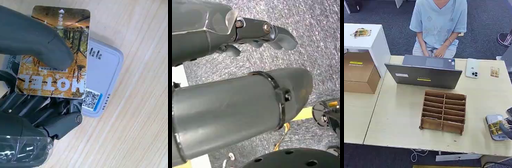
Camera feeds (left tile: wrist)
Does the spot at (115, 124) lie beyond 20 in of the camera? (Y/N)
N.
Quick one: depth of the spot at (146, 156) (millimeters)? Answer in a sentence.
Measured from the camera, the spot at (146, 156) is 250 mm away.
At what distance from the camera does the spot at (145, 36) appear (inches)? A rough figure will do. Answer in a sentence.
Along the camera's viewing axis, the spot at (145, 36) is 8 in out.
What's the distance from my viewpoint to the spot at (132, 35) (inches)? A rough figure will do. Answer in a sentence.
The estimated depth of the spot at (132, 35) from the camera is 8 in.
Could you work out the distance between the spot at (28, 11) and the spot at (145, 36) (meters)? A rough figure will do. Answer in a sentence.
The direct distance between the spot at (28, 11) and the spot at (145, 36) works out to 0.16 m.
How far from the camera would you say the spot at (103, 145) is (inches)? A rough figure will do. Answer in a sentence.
The spot at (103, 145) appears at a camera distance of 9 in.
